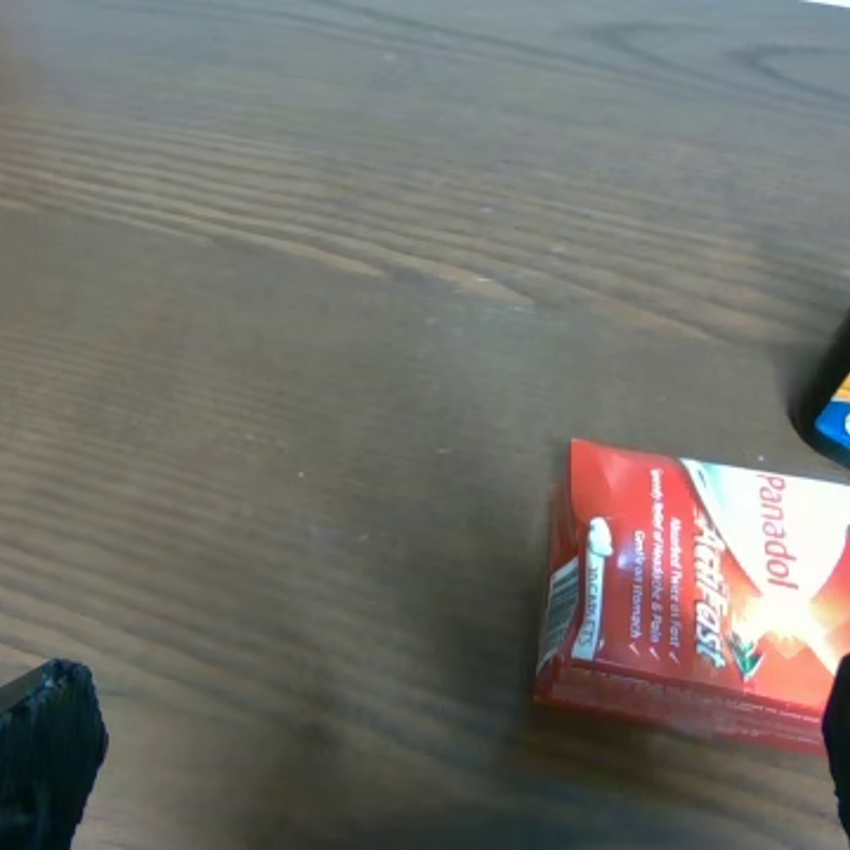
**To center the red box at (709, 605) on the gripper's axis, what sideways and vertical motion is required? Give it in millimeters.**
68 millimeters right and 54 millimeters down

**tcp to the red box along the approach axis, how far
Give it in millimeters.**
84 millimeters

